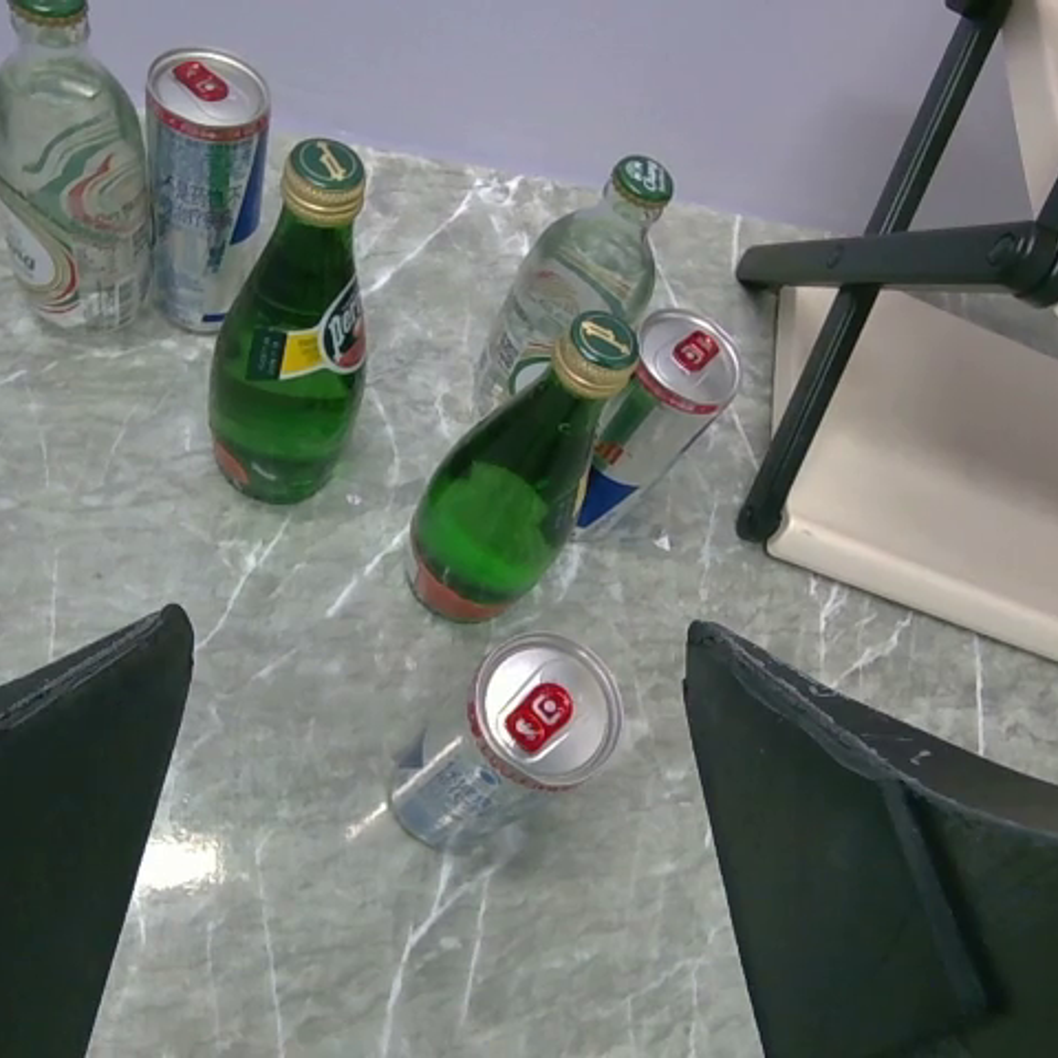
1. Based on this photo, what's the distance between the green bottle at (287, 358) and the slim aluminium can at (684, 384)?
6.5 inches.
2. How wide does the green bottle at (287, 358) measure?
2.1 inches.
